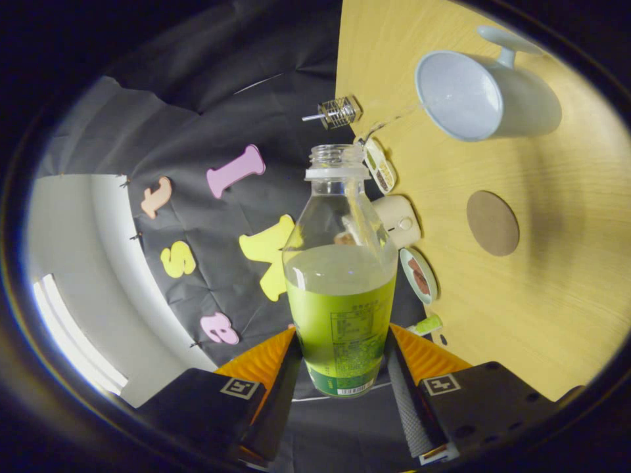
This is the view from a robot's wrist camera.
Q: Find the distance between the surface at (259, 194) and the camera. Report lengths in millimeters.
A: 842 mm
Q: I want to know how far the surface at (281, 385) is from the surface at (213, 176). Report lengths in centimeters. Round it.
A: 98 cm
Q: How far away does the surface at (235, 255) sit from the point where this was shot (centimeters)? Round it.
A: 91 cm
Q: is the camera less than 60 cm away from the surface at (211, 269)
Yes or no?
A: no
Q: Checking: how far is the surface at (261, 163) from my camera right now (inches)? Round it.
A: 32 in
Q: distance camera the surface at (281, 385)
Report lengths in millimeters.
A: 72 mm
